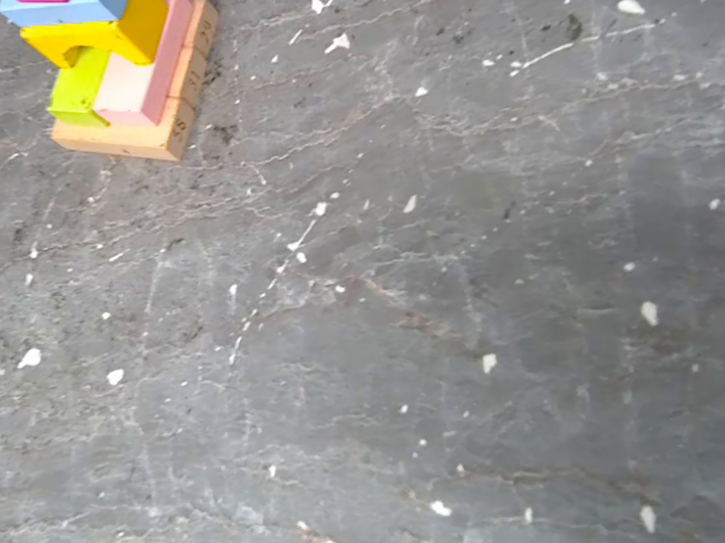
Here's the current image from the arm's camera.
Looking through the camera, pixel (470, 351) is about 24 centimetres away.
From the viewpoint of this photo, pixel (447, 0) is 28 centimetres away.
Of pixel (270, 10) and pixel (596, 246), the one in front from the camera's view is pixel (596, 246).
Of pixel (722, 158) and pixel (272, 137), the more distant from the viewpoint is pixel (272, 137).
